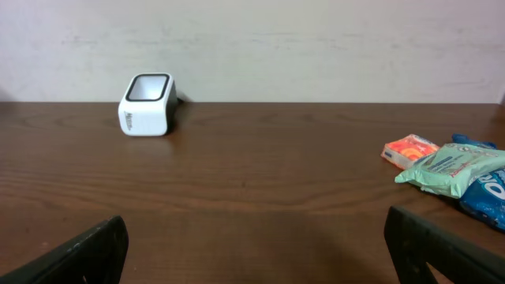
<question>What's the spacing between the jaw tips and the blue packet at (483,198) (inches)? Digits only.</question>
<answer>13.6</answer>
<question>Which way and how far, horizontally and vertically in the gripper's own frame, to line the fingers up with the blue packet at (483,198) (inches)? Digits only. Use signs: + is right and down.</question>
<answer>10.8, 4.6</answer>
